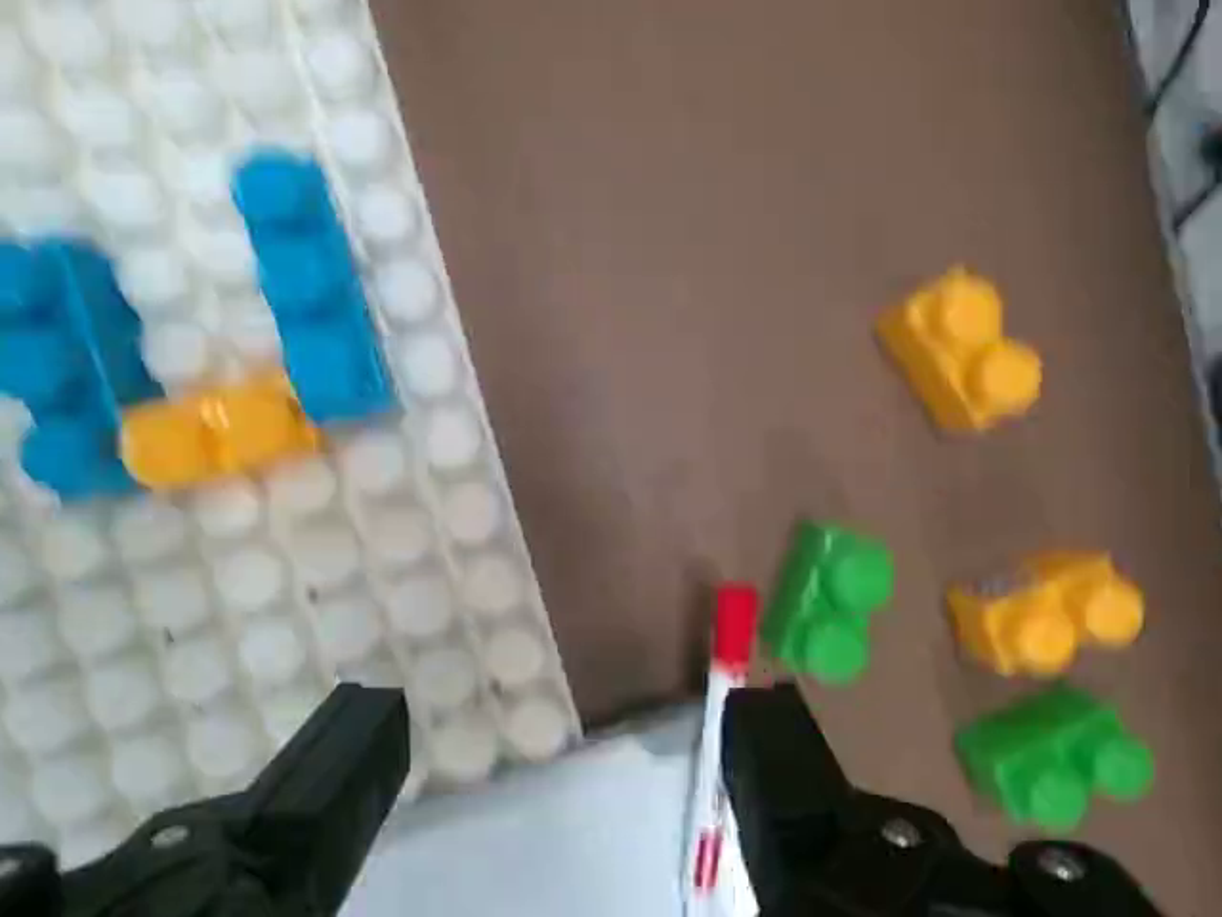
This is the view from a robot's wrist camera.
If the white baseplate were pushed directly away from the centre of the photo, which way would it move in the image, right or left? left
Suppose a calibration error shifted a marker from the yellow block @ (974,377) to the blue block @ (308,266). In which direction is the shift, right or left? left
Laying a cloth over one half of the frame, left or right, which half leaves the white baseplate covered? left
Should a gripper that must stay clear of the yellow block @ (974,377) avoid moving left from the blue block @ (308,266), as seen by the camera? no
